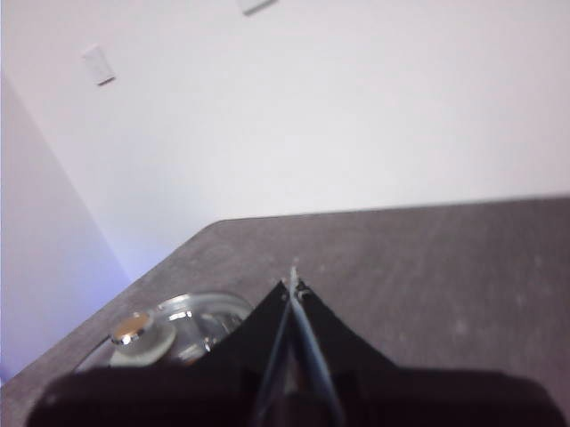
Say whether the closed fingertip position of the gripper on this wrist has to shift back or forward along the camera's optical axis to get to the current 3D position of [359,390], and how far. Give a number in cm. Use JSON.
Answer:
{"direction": "back", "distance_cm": 7.7}

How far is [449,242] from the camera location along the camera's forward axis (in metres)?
0.684

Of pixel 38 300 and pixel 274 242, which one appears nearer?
pixel 274 242

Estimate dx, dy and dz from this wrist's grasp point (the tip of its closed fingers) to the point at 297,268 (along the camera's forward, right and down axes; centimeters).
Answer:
(64.3, 1.1, 8.3)

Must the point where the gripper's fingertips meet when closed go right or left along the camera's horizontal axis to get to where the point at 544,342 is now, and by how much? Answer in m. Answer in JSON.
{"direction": "right", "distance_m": 0.282}

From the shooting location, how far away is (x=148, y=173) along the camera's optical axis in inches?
49.67

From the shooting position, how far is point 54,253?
143.7cm

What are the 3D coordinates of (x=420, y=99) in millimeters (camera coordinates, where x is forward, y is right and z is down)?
(742, 237, -209)

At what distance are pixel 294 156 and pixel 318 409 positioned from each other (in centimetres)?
87.8

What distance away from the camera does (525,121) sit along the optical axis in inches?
26.48

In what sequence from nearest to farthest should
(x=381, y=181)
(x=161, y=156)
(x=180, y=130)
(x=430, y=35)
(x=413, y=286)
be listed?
(x=413, y=286) → (x=430, y=35) → (x=381, y=181) → (x=180, y=130) → (x=161, y=156)

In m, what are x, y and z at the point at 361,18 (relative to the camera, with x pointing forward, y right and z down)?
(0.730, 0.125, -0.352)

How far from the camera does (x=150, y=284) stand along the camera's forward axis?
0.940 m

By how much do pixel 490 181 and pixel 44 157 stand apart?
1.424 meters

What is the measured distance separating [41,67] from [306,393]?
4.956 feet

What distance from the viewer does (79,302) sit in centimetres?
149.5

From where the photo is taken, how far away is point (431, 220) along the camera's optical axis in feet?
2.522

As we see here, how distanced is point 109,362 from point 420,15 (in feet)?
2.280

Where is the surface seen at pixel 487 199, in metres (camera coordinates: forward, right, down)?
(0.765, 0.370, -0.024)

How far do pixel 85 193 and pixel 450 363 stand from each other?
1.438 meters

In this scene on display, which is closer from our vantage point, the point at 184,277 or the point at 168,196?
the point at 184,277

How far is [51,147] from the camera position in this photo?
1.475 m

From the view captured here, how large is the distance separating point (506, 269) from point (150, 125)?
974 millimetres

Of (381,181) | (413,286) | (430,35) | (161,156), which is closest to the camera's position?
(413,286)

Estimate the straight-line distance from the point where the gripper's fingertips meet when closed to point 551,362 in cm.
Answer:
42.4

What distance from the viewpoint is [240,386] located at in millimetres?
56
